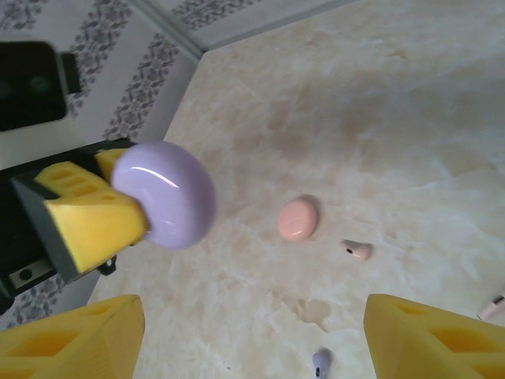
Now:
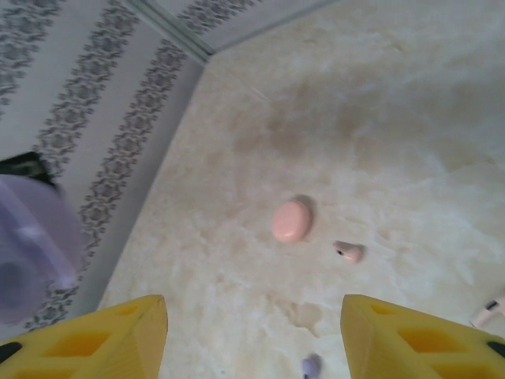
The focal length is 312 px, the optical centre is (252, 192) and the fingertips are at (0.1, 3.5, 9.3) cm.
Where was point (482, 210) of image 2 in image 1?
[485, 212]
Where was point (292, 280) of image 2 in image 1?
[299, 277]
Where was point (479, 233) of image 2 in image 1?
[483, 233]
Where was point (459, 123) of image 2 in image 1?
[462, 131]
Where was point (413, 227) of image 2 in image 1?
[419, 227]
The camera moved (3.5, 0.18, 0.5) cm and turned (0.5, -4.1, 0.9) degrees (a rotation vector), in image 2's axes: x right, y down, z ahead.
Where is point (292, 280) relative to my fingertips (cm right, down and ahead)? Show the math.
In image 1: (299, 277)
Lens distortion: small
Corrected for the turn = (299, 277) rotated by (-0.5, 4.1, -0.9) degrees = (324, 280)
Parallax in x = 324 - 292 = 32 px
Pixels from centre = 324 - 252 = 72 px
Depth = (focal length × move right - pixels from centre × move ahead) / parallax = (312 × 3.5 - 72 × 0.5) / 32 = (1092 - 36) / 32 = 1056 / 32 = 33.0 cm
Right of the camera = (x - centre x) × depth / focal length = (292 - 252) × 33.0 / 312 = 4.2 cm
Down from the camera = (y - centre y) × depth / focal length = (280 - 192) × 33.0 / 312 = 9.3 cm
From the fingertips = (right, down, depth) - fingertips = (4.2, 9.3, 33.0) - (0.1, 3.5, 9.3) = (4.1, 5.8, 23.7) cm
Would the fingertips close on that exact spot? no
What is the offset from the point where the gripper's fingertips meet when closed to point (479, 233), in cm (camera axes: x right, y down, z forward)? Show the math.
In image 1: (483, 233)
Lens distortion: small
Corrected for the turn = (483, 233) rotated by (-0.5, 4.1, -0.9) degrees = (521, 234)
Parallax in x = 521 - 479 = 42 px
Pixels from centre = 521 - 252 = 269 px
Depth = (focal length × move right - pixels from centre × move ahead) / parallax = (312 × 3.5 - 269 × 0.5) / 42 = (1092 - 134.5) / 42 = 957.5 / 42 = 22.8 cm
Right of the camera ≈ 16.8 cm
Down from the camera ≈ 3.0 cm
From the fingertips = (right, down, depth) - fingertips = (16.8, 3.0, 22.8) - (0.1, 3.5, 9.3) = (16.7, -0.5, 13.5) cm
Would the fingertips close on that exact spot? no
